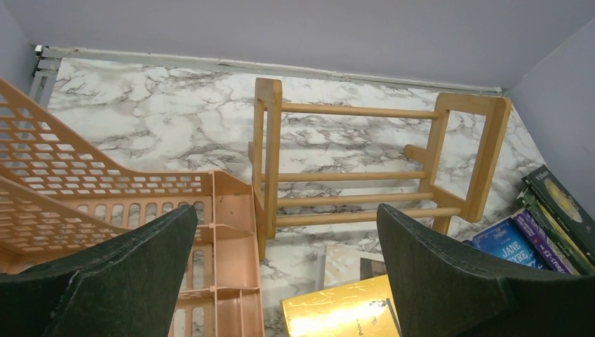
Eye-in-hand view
fingertips—the yellow book distance?
a) 33.6 cm
b) 70.1 cm
Answer: a)
